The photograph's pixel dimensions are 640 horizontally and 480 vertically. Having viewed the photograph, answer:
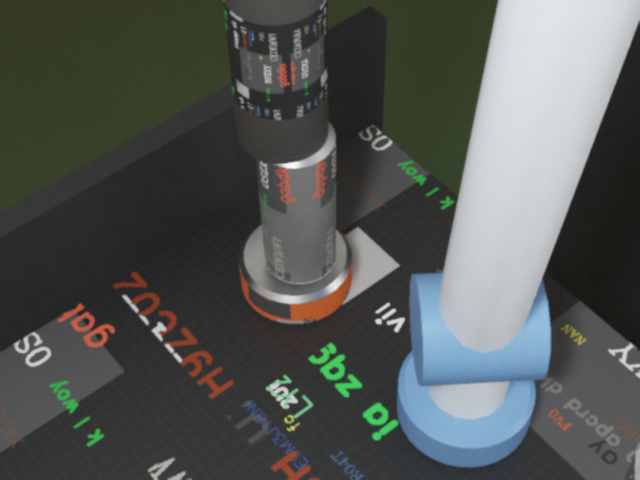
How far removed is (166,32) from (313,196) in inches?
57.88

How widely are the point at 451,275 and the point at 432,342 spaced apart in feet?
0.210

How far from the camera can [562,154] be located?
19.49 inches

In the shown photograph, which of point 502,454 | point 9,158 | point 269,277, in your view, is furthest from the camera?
point 9,158

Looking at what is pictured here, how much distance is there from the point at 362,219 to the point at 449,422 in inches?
8.43

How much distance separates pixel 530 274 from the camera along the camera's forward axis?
60.2 cm

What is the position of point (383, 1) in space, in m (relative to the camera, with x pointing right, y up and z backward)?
(0.123, 0.462, -2.194)

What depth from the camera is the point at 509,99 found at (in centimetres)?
47.2

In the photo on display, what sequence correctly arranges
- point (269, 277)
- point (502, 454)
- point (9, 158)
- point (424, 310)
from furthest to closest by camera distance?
1. point (9, 158)
2. point (269, 277)
3. point (502, 454)
4. point (424, 310)

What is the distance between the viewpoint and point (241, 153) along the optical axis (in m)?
0.879

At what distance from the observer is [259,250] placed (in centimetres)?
84.9

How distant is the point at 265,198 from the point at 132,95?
4.374ft

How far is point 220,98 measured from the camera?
0.840 meters

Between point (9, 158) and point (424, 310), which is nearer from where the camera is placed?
point (424, 310)

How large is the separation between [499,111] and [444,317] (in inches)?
8.78

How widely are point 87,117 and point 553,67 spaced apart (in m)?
1.655

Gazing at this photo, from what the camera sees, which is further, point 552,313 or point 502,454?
point 552,313

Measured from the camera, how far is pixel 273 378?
2.692 ft

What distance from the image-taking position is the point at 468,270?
0.609 metres

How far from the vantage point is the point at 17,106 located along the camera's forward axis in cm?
203.0

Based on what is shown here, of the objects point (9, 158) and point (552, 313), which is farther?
point (9, 158)

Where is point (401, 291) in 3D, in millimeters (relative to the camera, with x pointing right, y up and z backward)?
(62, -39, -867)

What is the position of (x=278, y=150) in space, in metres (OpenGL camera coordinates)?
(-0.026, 0.056, -0.712)
